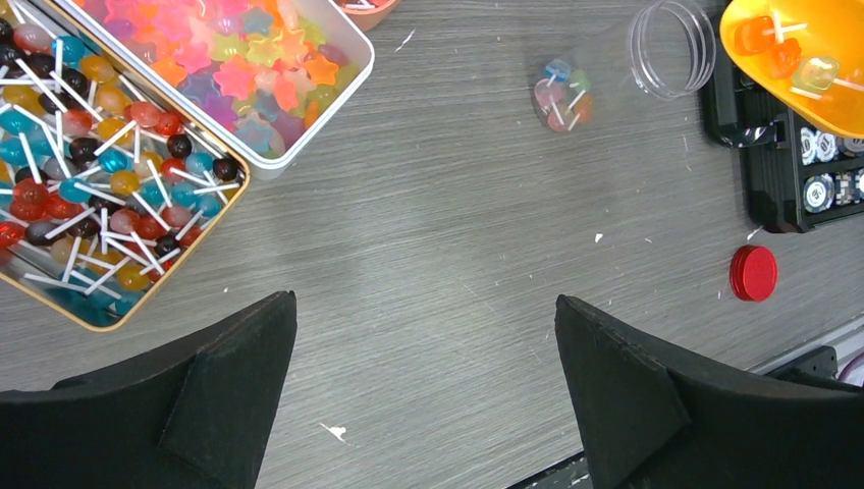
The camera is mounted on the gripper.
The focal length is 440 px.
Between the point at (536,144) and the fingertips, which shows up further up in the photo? the point at (536,144)
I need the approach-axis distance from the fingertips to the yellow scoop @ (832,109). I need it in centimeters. ~14.8cm
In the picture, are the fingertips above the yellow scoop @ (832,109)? no
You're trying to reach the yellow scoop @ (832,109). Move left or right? right
